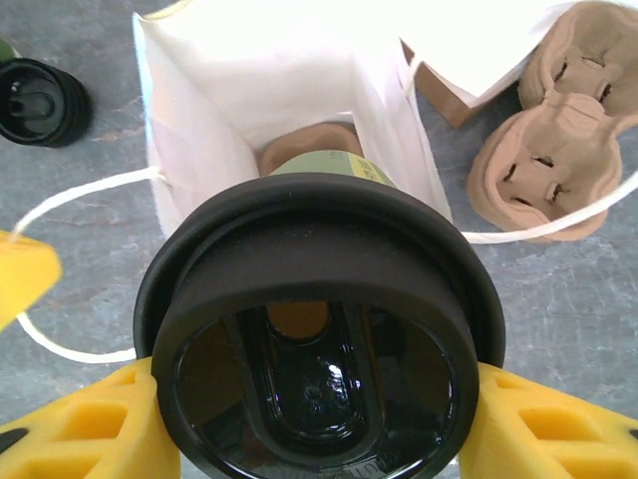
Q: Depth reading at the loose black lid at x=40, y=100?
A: 0.425 m
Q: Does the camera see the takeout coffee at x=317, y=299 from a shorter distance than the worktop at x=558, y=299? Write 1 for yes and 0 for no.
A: 1
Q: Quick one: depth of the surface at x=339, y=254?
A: 0.072 m
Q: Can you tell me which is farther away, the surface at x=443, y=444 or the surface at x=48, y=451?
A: the surface at x=443, y=444
